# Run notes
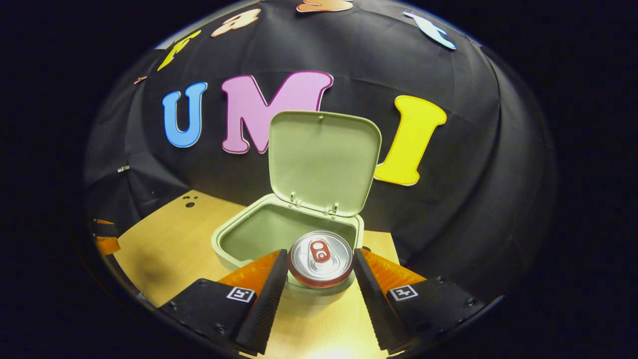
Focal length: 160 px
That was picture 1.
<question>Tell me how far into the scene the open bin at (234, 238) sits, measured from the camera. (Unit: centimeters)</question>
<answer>22.9 cm.</answer>
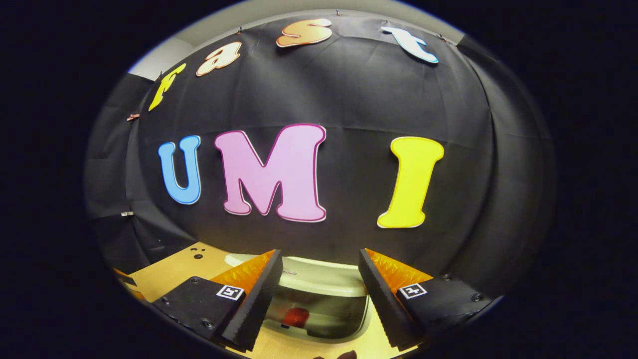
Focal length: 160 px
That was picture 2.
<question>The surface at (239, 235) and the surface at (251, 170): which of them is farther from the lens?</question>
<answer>The surface at (239, 235).</answer>
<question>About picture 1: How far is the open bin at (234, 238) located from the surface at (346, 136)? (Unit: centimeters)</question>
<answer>26.4 cm.</answer>
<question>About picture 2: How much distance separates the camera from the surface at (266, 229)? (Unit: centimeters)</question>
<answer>50.4 cm.</answer>
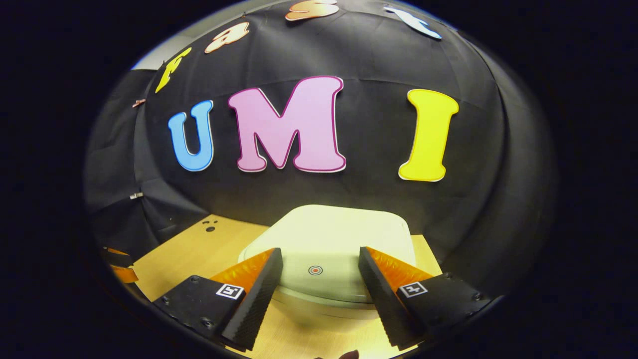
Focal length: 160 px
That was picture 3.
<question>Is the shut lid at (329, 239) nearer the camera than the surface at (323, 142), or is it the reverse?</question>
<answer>The shut lid at (329, 239).</answer>
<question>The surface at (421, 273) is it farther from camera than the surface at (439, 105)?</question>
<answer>No.</answer>
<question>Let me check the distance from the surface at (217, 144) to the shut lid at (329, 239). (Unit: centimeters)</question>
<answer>52.7 cm.</answer>
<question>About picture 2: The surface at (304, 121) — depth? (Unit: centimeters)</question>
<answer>38.2 cm.</answer>
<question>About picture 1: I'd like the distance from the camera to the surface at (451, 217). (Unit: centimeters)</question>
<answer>47.5 cm.</answer>
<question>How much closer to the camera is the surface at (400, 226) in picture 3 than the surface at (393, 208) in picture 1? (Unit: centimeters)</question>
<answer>30.5 cm.</answer>
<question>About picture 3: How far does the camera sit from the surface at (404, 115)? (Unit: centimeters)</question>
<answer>32.6 cm.</answer>
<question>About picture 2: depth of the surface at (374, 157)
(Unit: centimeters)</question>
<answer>37.7 cm.</answer>
